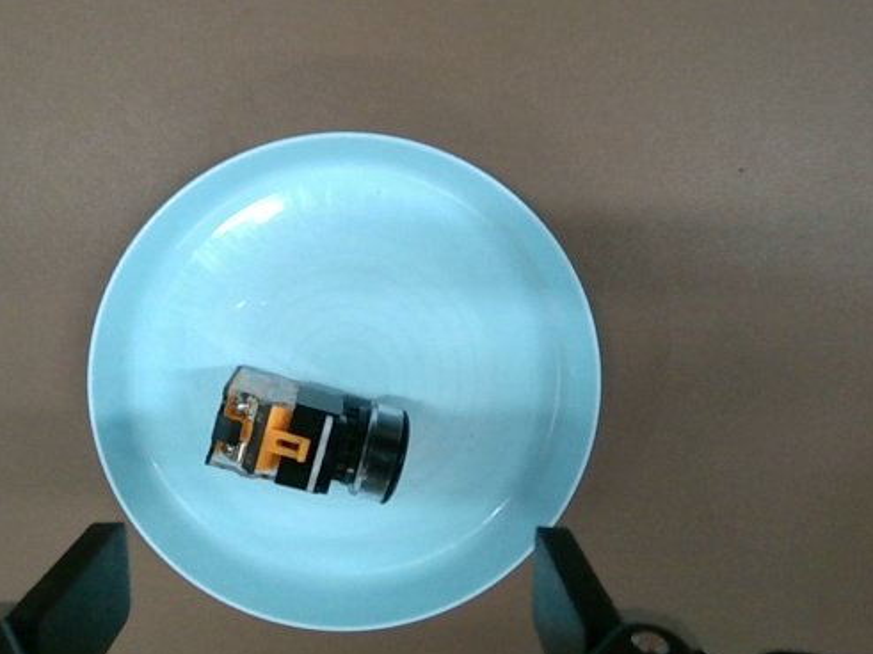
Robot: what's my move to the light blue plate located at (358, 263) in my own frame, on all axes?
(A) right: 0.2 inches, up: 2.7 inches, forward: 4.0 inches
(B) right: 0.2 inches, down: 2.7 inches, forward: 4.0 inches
(A)
